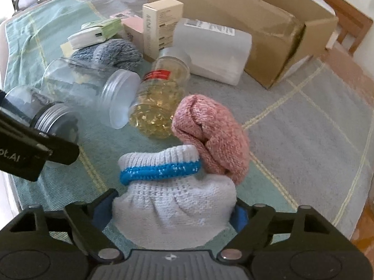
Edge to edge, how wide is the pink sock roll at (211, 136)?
3.0 cm.
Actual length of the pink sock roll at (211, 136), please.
6.1 cm.
